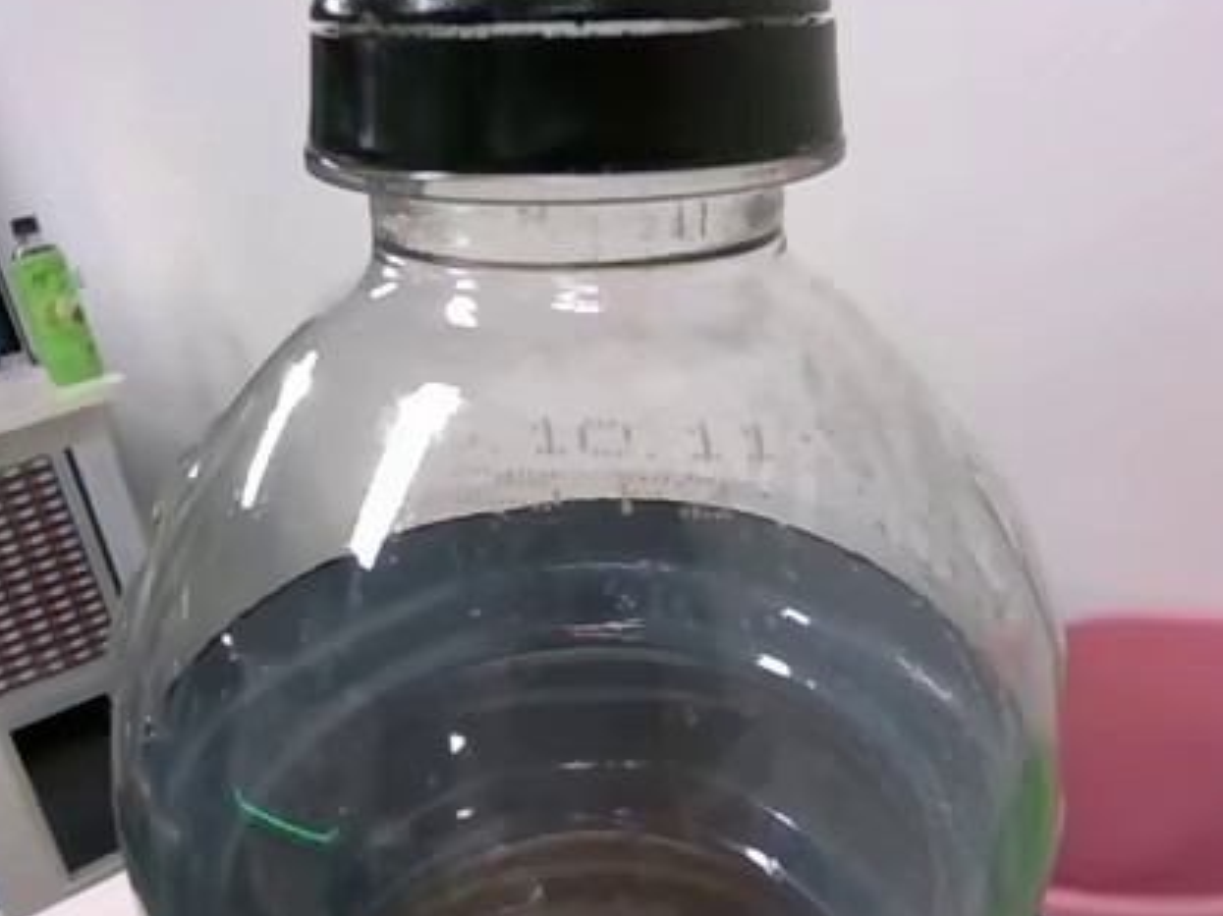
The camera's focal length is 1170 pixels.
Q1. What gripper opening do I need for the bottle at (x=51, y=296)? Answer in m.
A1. roughly 0.060 m

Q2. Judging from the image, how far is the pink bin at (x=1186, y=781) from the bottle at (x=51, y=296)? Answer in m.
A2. approx 1.187 m

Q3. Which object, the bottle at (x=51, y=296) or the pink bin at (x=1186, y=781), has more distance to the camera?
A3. Probably the bottle.

